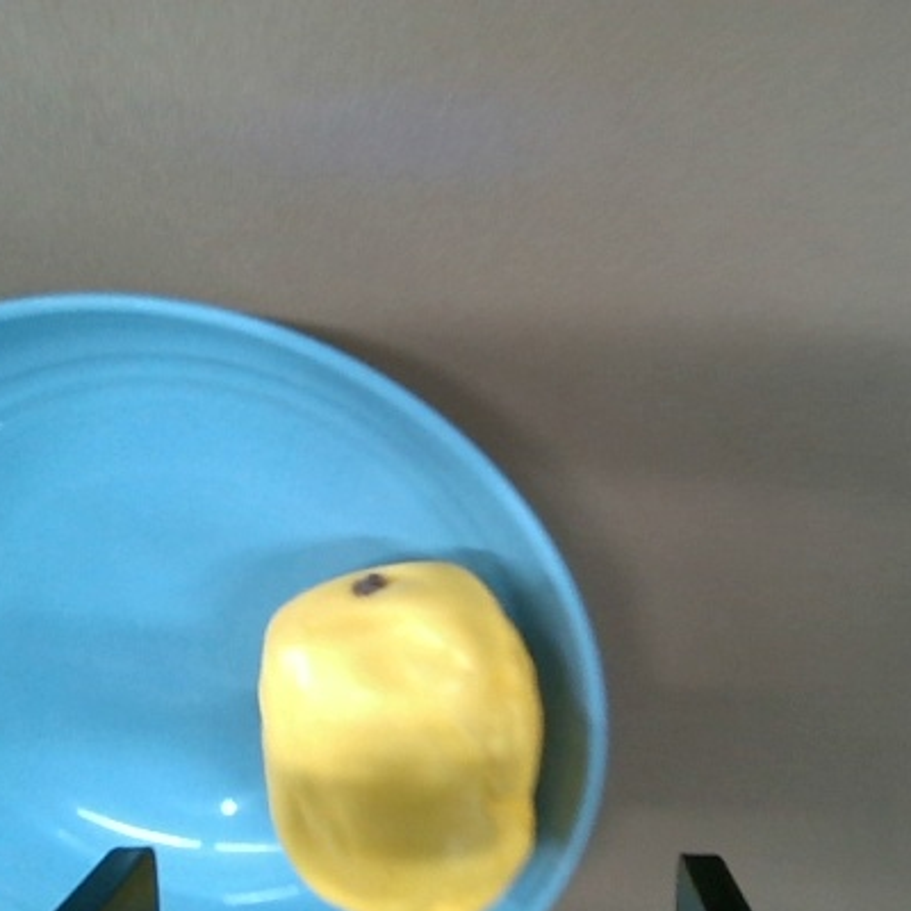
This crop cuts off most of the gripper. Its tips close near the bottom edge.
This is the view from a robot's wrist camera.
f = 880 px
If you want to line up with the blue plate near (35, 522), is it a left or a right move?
left
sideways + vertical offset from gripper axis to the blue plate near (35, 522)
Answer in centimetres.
9.0 centimetres left and 6.2 centimetres up
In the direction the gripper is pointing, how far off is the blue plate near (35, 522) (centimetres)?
~4.2 centimetres
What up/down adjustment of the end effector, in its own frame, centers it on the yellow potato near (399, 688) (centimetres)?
3.3 centimetres up
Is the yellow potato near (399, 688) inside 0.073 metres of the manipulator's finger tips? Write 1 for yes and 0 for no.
1
